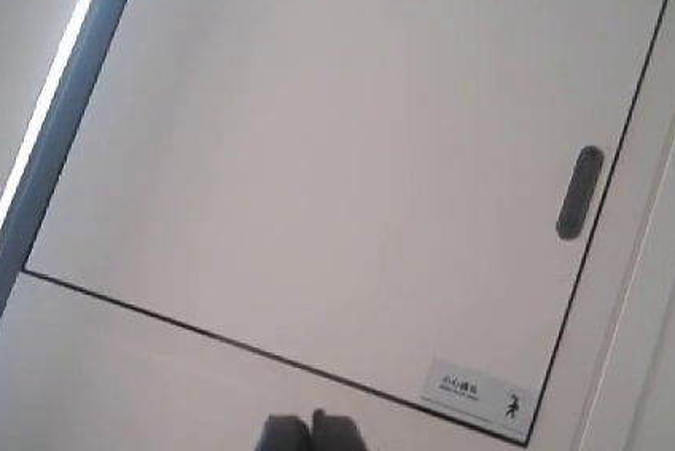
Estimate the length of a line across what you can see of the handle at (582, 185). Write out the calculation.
Physical size ≈ 12.4 cm
Endpoints: (565, 240), (594, 147)
Apparent size = √((594 − 565)² + (240 − 147)²) = 97 px
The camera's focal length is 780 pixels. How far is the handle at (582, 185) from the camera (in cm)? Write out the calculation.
Distance from the camera = focal length × physical size ÷ apparent size = 780 × 12.4 ÷ 97 = 99.7 cm
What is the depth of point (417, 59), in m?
1.03
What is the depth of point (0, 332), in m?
1.03
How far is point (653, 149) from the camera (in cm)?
99.2
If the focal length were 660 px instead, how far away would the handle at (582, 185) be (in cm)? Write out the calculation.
Distance from the camera = focal length × physical size ÷ apparent size = 660 × 12.4 ÷ 97 = 84.4 cm
